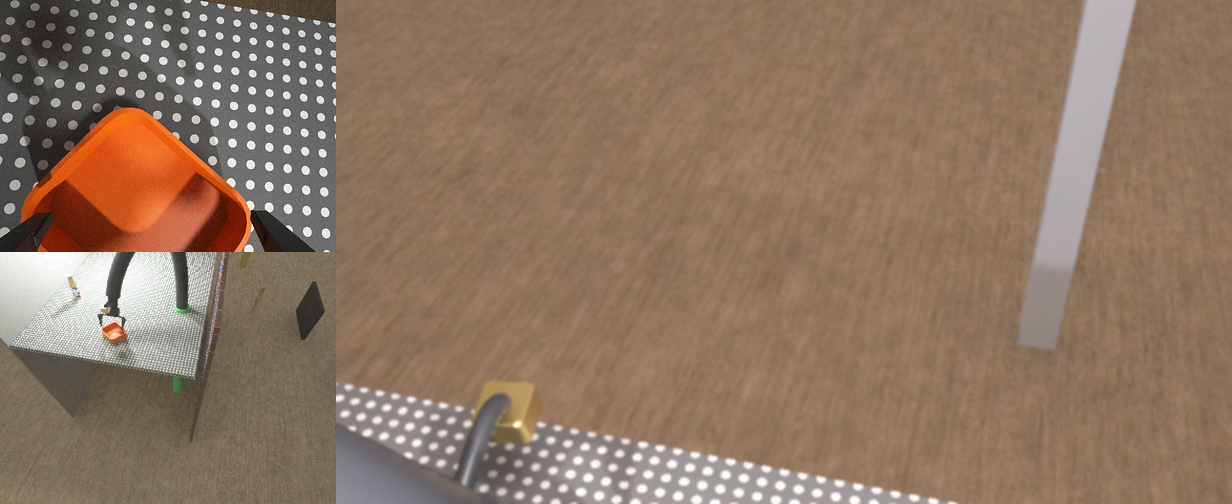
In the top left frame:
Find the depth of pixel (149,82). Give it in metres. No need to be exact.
About 0.19 metres.

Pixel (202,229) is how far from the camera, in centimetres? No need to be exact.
About 17 centimetres.

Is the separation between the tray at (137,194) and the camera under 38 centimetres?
Yep.

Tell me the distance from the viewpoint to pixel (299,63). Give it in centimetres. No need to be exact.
About 21 centimetres.

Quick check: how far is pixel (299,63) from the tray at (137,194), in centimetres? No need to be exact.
About 18 centimetres.

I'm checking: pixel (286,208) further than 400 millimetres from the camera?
Nope.

